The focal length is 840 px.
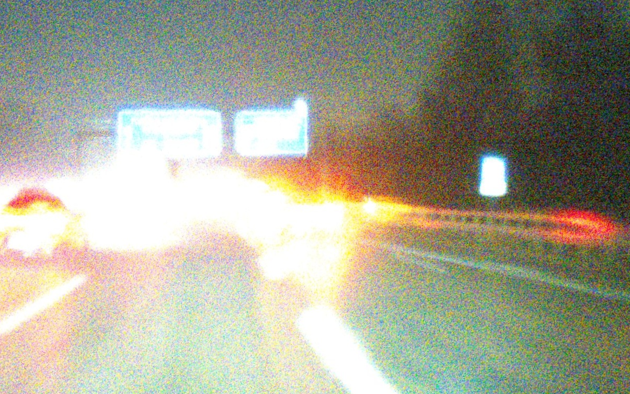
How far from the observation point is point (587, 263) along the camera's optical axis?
21602mm

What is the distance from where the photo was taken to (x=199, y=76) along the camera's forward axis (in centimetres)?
7614

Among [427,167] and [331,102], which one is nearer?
[427,167]

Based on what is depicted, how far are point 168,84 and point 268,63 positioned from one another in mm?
9366

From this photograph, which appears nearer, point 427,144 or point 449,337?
point 449,337

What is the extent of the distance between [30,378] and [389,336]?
4.14m

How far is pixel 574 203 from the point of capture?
3298cm

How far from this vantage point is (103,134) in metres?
75.5

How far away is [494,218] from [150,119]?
1954 inches

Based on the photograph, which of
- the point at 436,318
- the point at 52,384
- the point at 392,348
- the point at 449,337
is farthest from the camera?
the point at 436,318

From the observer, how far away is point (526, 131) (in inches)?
1275

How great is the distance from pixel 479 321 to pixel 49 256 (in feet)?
30.2

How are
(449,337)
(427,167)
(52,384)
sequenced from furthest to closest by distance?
(427,167) > (449,337) > (52,384)

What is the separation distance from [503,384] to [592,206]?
27580mm

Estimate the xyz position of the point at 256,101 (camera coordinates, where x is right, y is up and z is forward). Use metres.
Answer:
(-5.30, 8.32, 77.16)

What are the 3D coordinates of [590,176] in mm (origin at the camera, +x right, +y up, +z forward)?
(9562, 690, 30196)

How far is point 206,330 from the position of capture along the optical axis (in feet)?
31.7

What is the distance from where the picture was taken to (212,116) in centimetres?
7684

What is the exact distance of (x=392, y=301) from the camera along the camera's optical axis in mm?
12608

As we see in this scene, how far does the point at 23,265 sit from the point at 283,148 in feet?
202

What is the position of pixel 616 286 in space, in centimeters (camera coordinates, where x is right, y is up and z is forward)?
(542, -154, 1565)

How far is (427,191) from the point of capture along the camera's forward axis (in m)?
32.4

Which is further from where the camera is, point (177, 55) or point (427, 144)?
point (177, 55)
